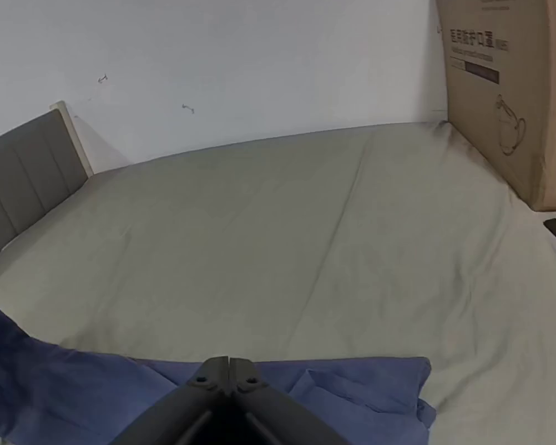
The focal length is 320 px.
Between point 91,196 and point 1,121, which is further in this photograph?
point 1,121

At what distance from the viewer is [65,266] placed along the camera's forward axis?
604mm

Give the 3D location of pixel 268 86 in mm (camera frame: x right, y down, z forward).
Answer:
(-20, -464, 1026)

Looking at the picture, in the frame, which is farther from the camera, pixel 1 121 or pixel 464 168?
pixel 1 121

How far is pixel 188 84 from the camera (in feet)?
3.448

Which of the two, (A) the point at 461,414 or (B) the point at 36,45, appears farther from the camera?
(B) the point at 36,45

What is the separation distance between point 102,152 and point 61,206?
0.359 metres

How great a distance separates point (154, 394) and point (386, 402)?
243mm

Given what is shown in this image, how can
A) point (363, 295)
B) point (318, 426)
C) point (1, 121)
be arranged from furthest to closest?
point (1, 121), point (363, 295), point (318, 426)

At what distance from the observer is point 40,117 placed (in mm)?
1002

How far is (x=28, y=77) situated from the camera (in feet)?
3.493

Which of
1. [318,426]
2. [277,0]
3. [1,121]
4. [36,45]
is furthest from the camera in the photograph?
[1,121]

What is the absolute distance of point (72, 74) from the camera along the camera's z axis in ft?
3.457

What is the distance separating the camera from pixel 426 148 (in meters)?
0.791

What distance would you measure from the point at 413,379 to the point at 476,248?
0.262 m

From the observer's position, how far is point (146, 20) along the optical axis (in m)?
0.925

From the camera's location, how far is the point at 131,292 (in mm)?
488

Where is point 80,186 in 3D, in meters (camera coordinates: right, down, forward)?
(-0.868, -0.164, 1.204)

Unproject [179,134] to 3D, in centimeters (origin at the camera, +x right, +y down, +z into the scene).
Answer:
(-37.9, -34.8, 116.5)

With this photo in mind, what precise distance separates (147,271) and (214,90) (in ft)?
2.518

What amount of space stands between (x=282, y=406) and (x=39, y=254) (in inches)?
35.02

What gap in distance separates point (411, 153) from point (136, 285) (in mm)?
716

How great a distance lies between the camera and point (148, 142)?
1197 mm
